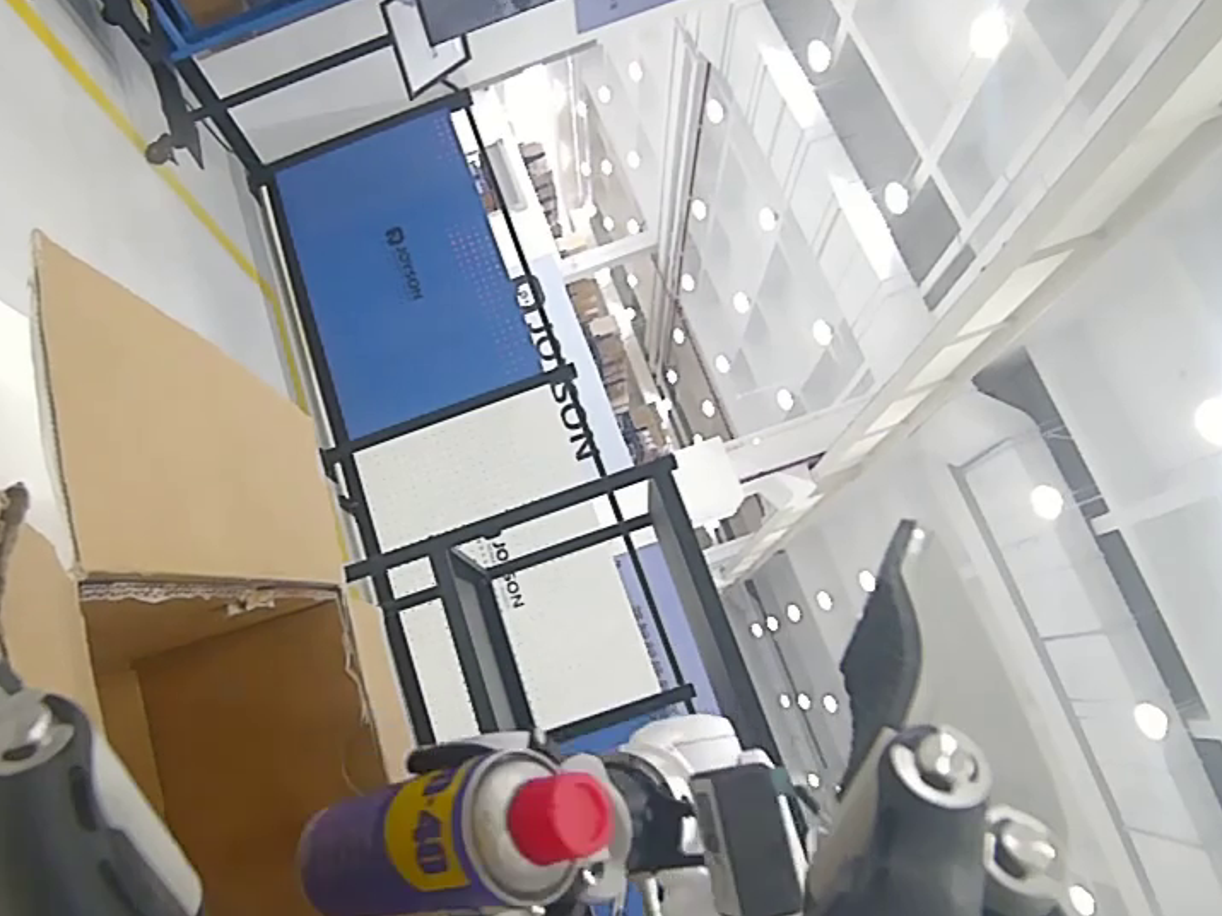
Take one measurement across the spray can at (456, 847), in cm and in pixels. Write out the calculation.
Actual size ≈ 5.6 cm
Edges: (449, 768), (463, 909)
Apparent size = √((463 - 449)² + (909 - 768)²) = 142 px
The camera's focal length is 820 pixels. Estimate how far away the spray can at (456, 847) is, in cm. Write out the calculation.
Distance = focal length · actual size / apparent size = 820 · 5.6 / 142 = 32.3 cm
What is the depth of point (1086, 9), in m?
4.128
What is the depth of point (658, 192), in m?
4.915
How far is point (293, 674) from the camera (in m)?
0.549
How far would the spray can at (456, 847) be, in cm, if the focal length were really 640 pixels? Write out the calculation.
Distance = focal length · actual size / apparent size = 640 · 5.6 / 142 = 25.2 cm
